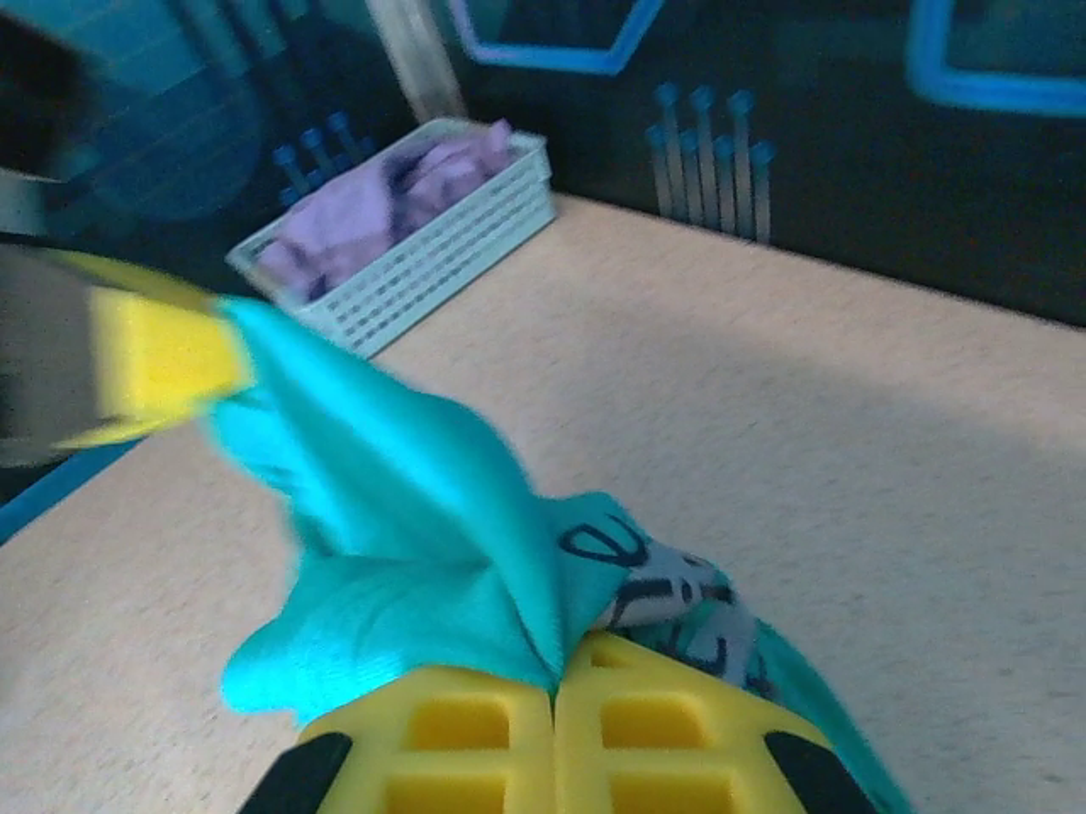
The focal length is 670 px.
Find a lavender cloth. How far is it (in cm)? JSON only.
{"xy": [341, 228], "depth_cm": 64.5}
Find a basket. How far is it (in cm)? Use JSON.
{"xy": [428, 267], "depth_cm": 63.0}
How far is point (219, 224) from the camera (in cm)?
70.4
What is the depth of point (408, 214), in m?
0.663
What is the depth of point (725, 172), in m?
0.575
